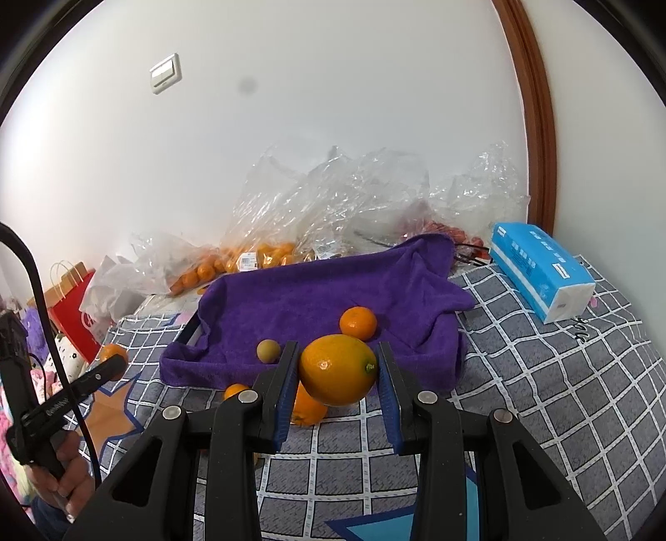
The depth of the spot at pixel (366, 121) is 16 in.
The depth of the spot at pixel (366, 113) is 16 in.
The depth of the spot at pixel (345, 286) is 15 in.
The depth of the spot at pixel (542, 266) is 9 in.
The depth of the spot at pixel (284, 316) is 13 in.
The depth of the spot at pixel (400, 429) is 3 in.
